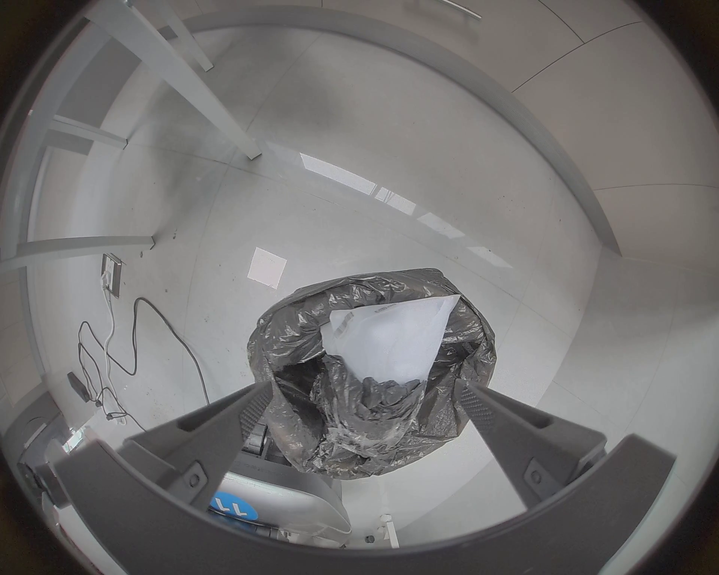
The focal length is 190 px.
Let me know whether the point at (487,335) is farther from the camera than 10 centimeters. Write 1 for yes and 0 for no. 1
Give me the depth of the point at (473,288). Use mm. around 425 millimeters
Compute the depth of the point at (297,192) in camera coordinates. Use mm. around 348 millimeters
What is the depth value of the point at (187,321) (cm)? around 36.6 centimeters
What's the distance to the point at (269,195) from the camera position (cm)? around 34.3 centimeters
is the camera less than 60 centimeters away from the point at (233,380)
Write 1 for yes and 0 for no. 1
